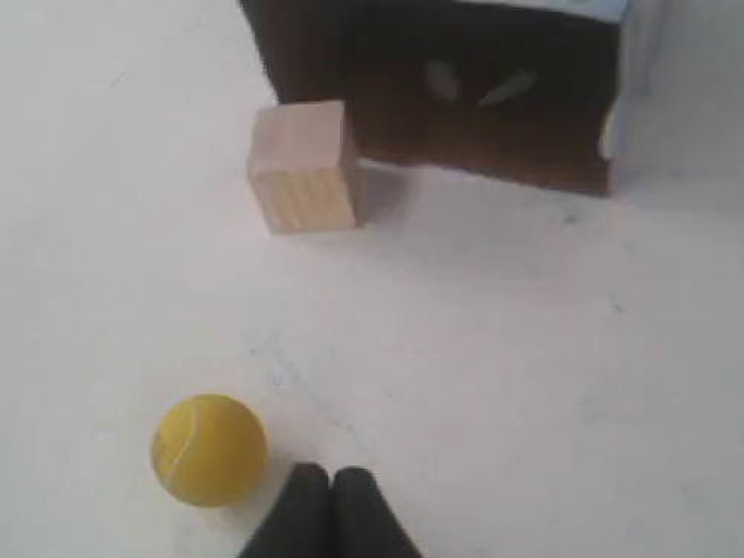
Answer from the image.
Query: Which of the dim yellow tennis ball or the cube seen at [304, 167] sits with a smaller gap to the image's lower border?
Result: the dim yellow tennis ball
Query: Does the left side of the frame lie nearer to the dim yellow tennis ball than the right side does?
Result: yes
Query: If each object's y is its pixel distance from the top edge of the image, which is farther from zero, the cube seen at [304, 167] or the dim yellow tennis ball?
Result: the dim yellow tennis ball
Query: Should the camera pan right to bring the dim yellow tennis ball to the centre of the shot?
Result: no
